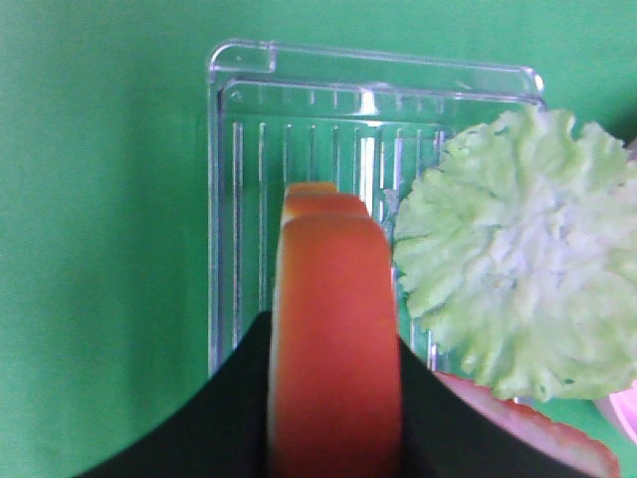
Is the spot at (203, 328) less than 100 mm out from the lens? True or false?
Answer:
False
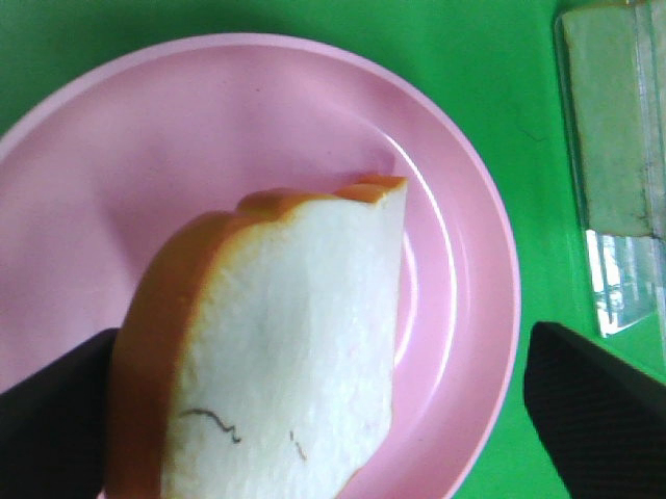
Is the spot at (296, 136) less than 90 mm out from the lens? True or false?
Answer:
False
